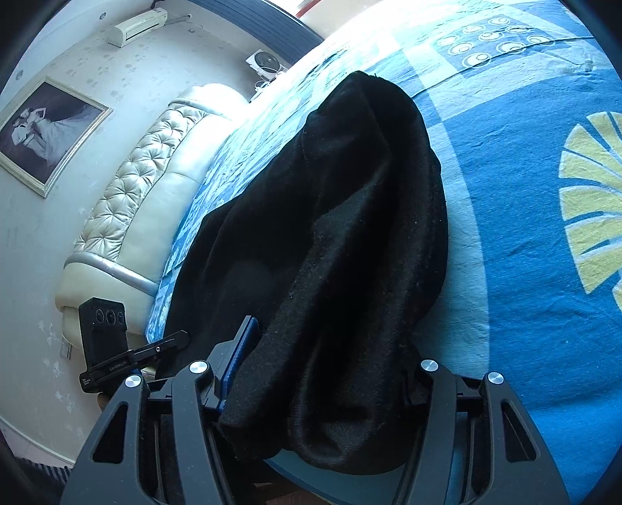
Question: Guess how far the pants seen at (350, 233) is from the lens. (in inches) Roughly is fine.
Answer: 3 in

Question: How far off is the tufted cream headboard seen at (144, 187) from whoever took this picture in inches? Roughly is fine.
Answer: 39 in

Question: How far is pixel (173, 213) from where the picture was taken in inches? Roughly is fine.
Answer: 41 in

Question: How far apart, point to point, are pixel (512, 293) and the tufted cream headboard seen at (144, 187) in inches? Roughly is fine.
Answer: 56 in

